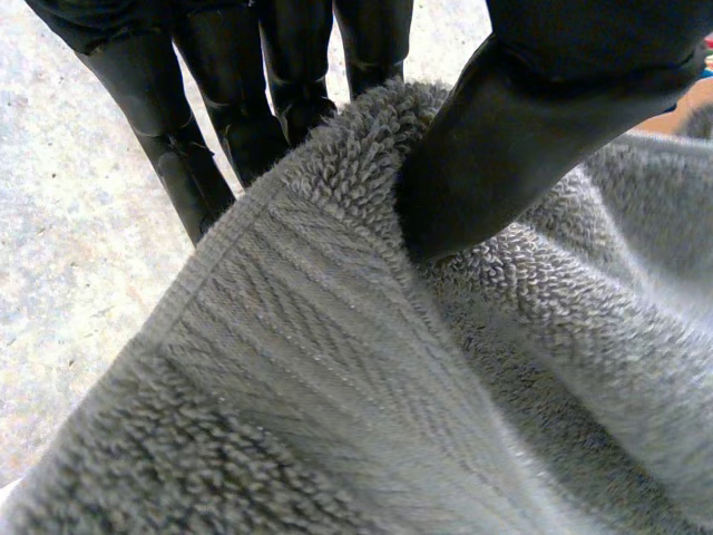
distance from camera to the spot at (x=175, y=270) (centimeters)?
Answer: 60.8cm
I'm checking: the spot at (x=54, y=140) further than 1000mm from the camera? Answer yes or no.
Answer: No
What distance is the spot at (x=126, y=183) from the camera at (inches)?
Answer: 22.3in
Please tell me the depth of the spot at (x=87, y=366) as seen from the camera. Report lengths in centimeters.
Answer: 54.7cm
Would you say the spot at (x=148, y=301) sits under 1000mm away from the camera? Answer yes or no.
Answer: Yes
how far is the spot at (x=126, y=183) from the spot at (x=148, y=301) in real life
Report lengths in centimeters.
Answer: 15.8cm
